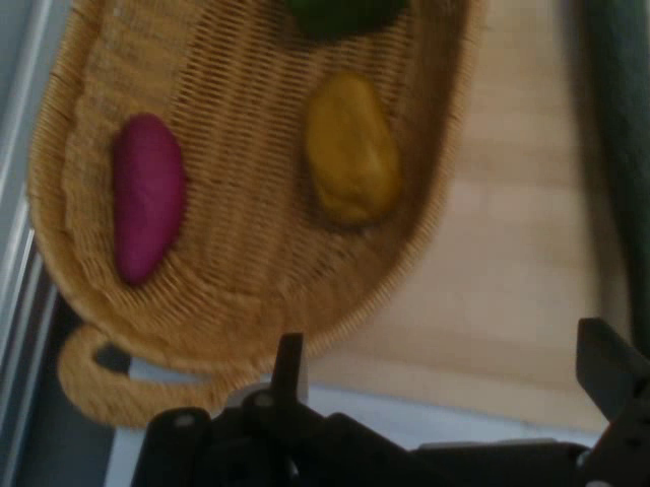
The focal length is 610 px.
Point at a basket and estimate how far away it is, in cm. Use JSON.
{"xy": [245, 304], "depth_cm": 41.6}
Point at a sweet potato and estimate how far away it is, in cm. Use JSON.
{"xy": [146, 196], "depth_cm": 39.9}
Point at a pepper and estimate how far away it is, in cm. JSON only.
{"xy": [340, 15], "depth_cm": 41.1}
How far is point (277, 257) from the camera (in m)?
0.421
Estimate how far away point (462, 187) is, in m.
0.406
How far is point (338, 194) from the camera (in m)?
0.373
